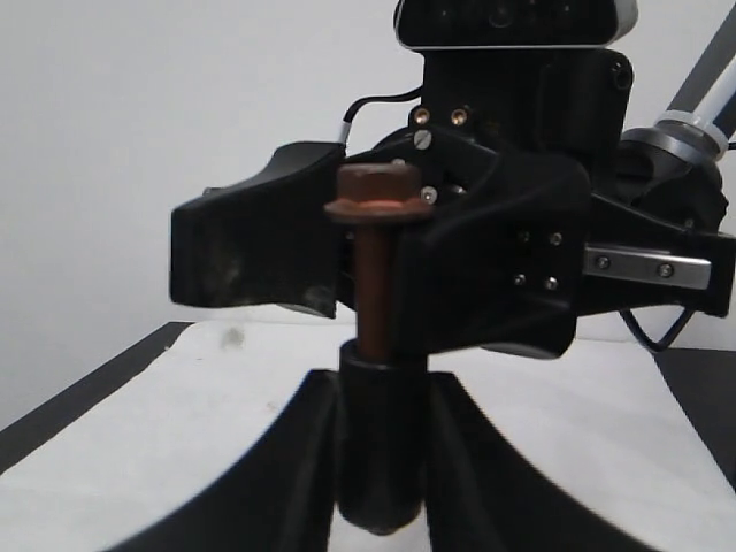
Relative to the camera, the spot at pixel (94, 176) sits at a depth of 75 cm.
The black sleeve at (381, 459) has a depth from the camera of 10 cm.
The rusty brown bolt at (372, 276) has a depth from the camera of 10 cm.
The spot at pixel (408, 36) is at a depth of 19 cm.
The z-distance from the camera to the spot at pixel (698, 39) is 58 cm.
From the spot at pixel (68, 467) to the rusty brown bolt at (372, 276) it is 50 cm.
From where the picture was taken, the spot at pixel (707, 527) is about 39 cm away.
